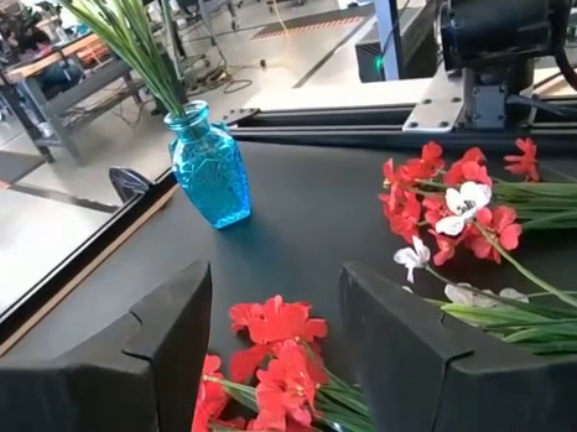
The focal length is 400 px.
> Horizontally speaking, would a leftward step take the gripper away from the blue vase located at (208, 167)? Write 1 for yes and 0 for no.
0
> If the gripper's fingertips can travel only 400 mm, is the blossom located at (467, 201) out of reach? Write 1 for yes and 0 for no.
0
> Along the horizontal axis of the image, is the red flower located at (525, 161) left or right of the blue vase located at (208, 167)?
Right
> If the robot picked up the blue vase located at (208, 167) and set it down at the blossom located at (467, 201), would the object move farther from the camera or closer to the camera?
Closer
